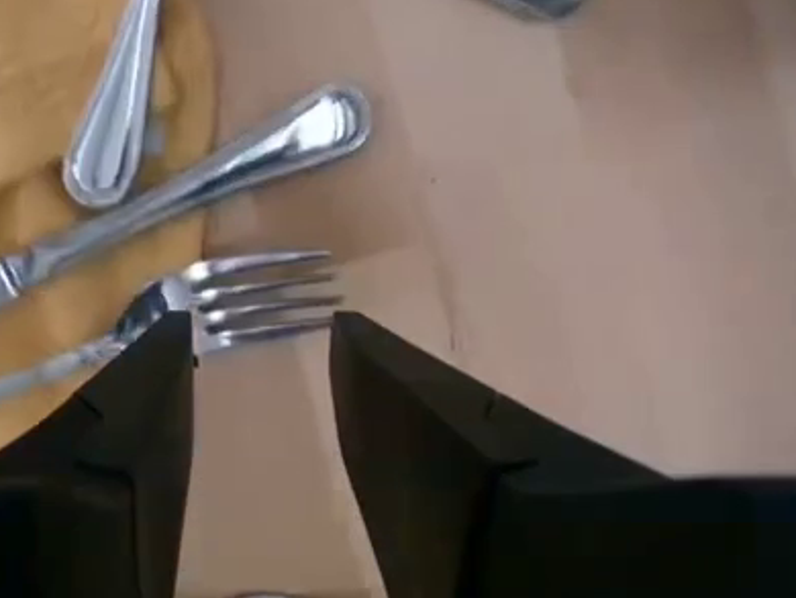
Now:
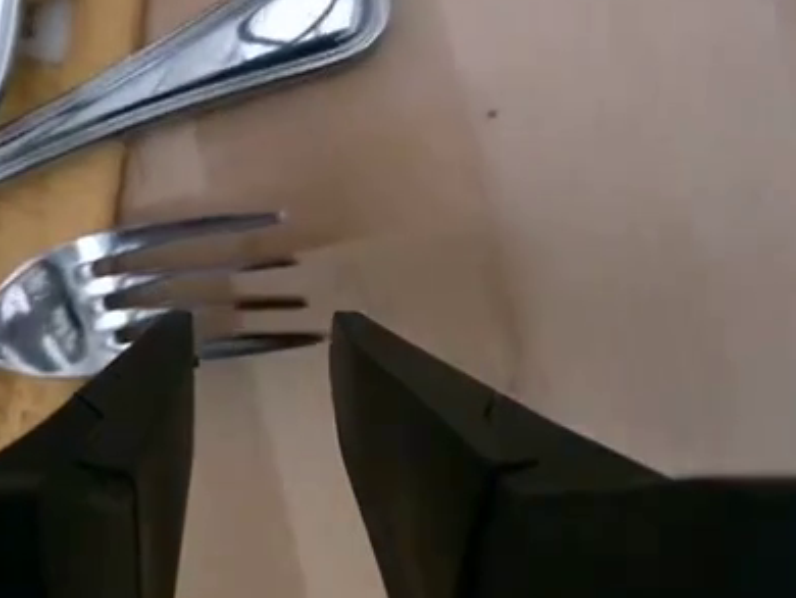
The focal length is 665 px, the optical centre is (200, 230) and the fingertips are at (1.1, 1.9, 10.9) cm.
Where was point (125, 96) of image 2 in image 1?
[211, 179]
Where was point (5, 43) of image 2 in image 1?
[132, 148]
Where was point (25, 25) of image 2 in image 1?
[144, 136]
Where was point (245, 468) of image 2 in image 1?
[293, 408]
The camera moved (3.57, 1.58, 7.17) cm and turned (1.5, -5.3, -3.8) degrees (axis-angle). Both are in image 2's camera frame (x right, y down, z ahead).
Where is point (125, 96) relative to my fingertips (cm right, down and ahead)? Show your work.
Same point in image 1: (211, 179)
Lens distortion: small
Without the rotation = (211, 179) rotated by (-1.5, 5.3, 3.8) degrees = (275, 199)
Shift in x = 275 - 125 = 150 px
Pixels from centre = 275 - 200 = 75 px
Depth = (focal length * move right - pixels from centre * move ahead) / shift = (665 * 3.57 - 75 * 7.17) / 150 = (2374.05 - 537.75) / 150 = 1836.3 / 150 = 12.2 cm
Right of the camera = (x - centre x) * depth / focal length = (125 - 200) * 12.2 / 665 = -1.4 cm
Down from the camera = (y - centre y) * depth / focal length = (96 - 230) * 12.2 / 665 = -2.5 cm
Offset = (right, down, depth) - fingertips = (-1.4, -2.5, 12.2) - (1.1, 1.9, 10.9) = (-2.5, -4.4, 1.3) cm
Is that point where the fingertips would close? no
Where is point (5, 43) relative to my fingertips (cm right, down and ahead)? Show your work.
Same point in image 1: (132, 148)
Lens distortion: small
Without the rotation = (132, 148) rotated by (-1.5, 5.3, 3.8) degrees = (199, 164)
Shift in x = 199 - 5 = 194 px
Pixels from centre = 199 - 200 = -1 px
Depth = (focal length * move right - pixels from centre * move ahead) / shift = (665 * 3.57 - (-1) * 7.17) / 194 = (2374.05 - (-7.17)) / 194 = 2381.22 / 194 = 12.3 cm
Right of the camera = (x - centre x) * depth / focal length = (5 - 200) * 12.3 / 665 = -3.6 cm
Down from the camera = (y - centre y) * depth / focal length = (43 - 230) * 12.3 / 665 = -3.5 cm
Offset = (right, down, depth) - fingertips = (-3.6, -3.5, 12.3) - (1.1, 1.9, 10.9) = (-4.7, -5.4, 1.4) cm
Is that point where the fingertips would close? no
